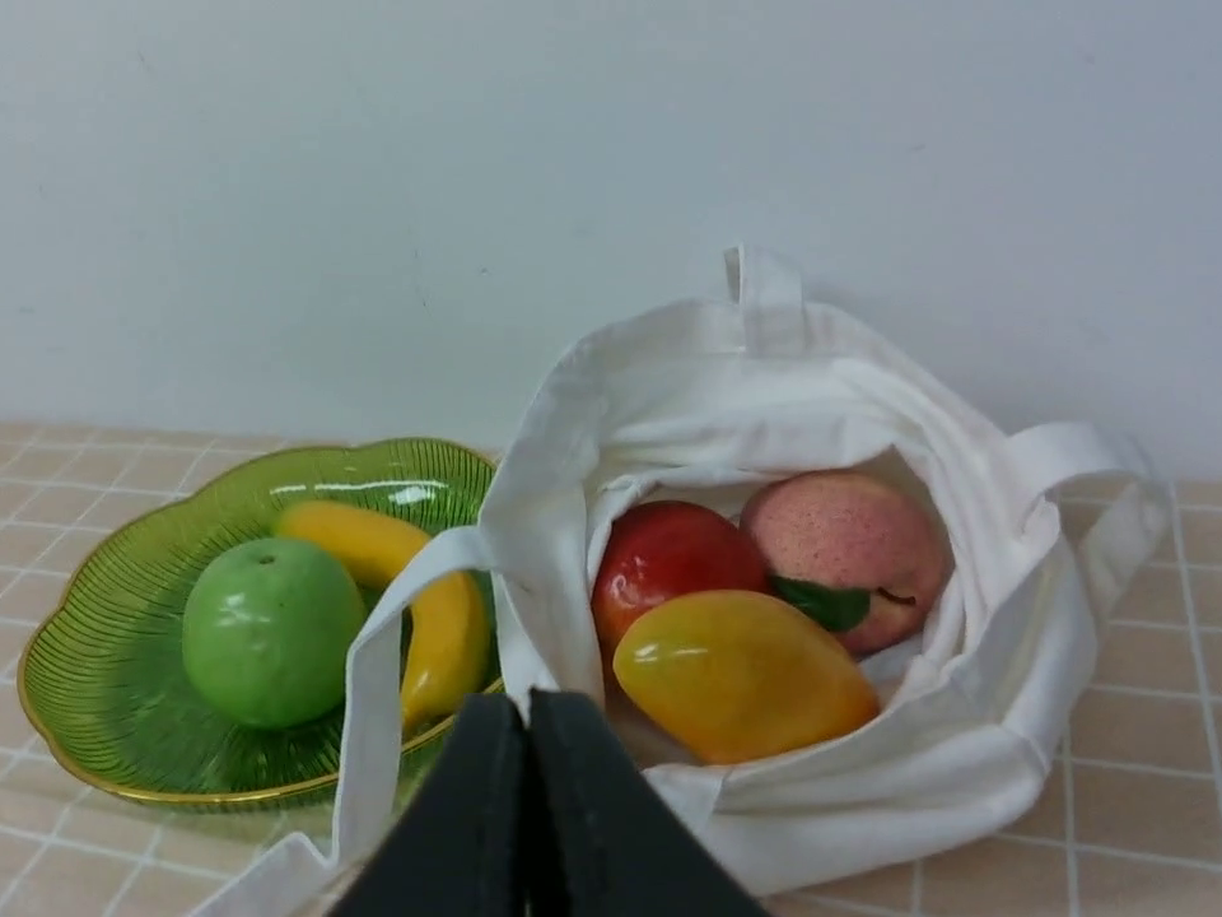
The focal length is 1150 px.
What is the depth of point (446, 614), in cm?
50.5
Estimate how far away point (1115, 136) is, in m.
0.465
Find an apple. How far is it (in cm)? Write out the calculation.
Location: (274, 603)
Endpoints: (245, 725), (294, 539)
Span in pixels = sqrt((294 - 245)^2 + (725 - 539)^2) = 192 px
Actual span ≈ 8.2 cm
Distance = focal length * actual span / span in pixels = 1150 * 8.2 / 192 = 49.1 cm
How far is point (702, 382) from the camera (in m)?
0.487
